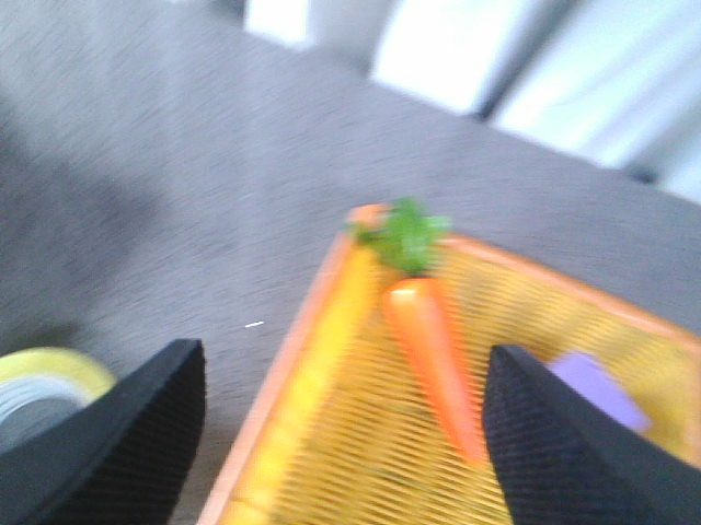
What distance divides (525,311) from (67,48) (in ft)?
1.460

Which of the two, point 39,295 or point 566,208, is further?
point 566,208

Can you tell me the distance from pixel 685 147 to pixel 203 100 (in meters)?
0.448

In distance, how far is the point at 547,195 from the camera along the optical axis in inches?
20.24

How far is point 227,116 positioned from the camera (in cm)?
48.4

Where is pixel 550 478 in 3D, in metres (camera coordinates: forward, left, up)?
(0.091, -0.034, -0.038)

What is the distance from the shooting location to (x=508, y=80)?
1.665 feet

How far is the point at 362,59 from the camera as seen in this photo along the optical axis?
1.773 feet

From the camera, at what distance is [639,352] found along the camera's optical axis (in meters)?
0.408

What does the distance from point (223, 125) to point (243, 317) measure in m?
0.178

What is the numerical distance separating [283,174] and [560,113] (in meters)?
0.259

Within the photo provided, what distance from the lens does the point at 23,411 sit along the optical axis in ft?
1.182

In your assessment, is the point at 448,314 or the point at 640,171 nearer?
the point at 448,314

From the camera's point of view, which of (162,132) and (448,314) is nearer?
(448,314)

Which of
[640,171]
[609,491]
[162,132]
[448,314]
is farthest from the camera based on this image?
[640,171]

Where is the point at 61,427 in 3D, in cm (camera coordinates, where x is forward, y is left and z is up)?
(8.2, 4.3, -2.7)

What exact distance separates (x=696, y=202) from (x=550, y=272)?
0.848 feet

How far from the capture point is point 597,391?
36.0 cm

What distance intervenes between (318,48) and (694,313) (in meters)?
0.428

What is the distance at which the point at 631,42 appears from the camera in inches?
16.02

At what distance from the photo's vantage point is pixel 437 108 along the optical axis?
53.4 cm

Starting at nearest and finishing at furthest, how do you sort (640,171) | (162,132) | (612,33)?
1. (612,33)
2. (162,132)
3. (640,171)

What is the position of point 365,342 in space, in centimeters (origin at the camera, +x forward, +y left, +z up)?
(40.6, -1.4, -7.0)
